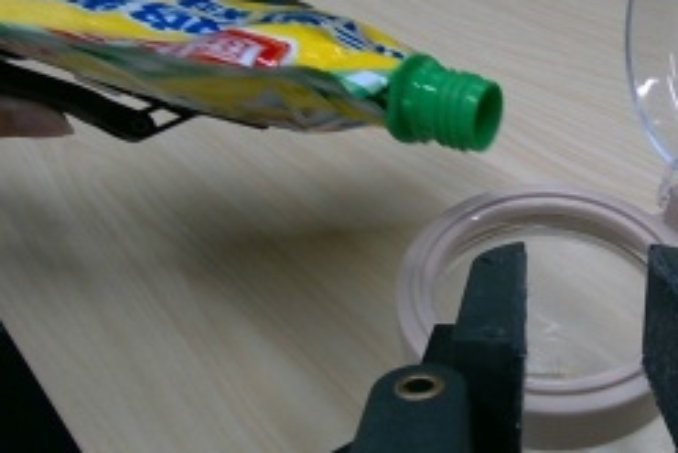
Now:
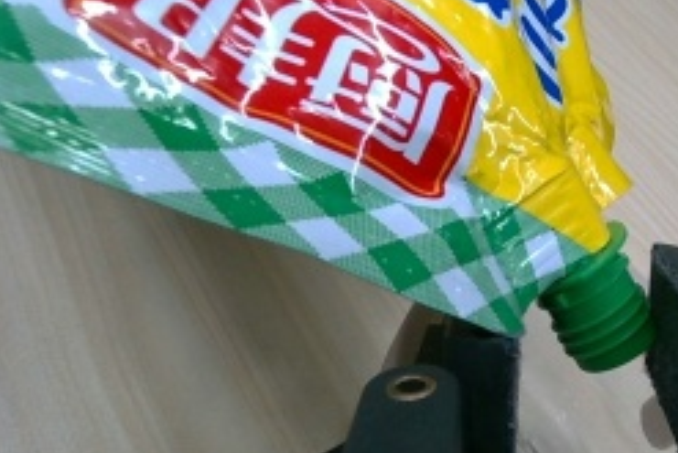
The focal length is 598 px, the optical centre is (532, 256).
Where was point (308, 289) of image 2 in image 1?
[377, 321]
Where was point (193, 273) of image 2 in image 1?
[287, 335]
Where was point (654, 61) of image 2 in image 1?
hidden
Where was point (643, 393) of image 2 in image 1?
out of view
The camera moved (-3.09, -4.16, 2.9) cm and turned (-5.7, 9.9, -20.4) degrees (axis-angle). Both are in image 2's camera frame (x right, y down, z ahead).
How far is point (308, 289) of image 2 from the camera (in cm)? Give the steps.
Same point in image 1: (377, 321)
Lens distortion: small
Corrected for the turn = (377, 321) rotated by (5.7, -9.9, 20.4) degrees = (259, 184)
Shift in y = 184 - 289 = -105 px
Pixels from centre = 184 - 256 = -72 px
Depth = (focal length · move down - pixels from centre · move ahead) / shift = (598 · (-4.16) - (-72) · 2.9) / (-105) = (-2487.68 - (-208.8)) / (-105) = -2278.88 / (-105) = 21.7 cm
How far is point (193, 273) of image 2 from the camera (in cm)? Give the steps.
Same point in image 1: (287, 335)
Lens distortion: small
Corrected for the turn = (287, 335) rotated by (5.7, -9.9, 20.4) degrees = (155, 163)
Shift in y = 163 - 273 = -110 px
Pixels from centre = 163 - 256 = -93 px
Depth = (focal length · move down - pixels from centre · move ahead) / shift = (598 · (-4.16) - (-93) · 2.9) / (-110) = (-2487.68 - (-269.7)) / (-110) = -2217.98 / (-110) = 20.2 cm
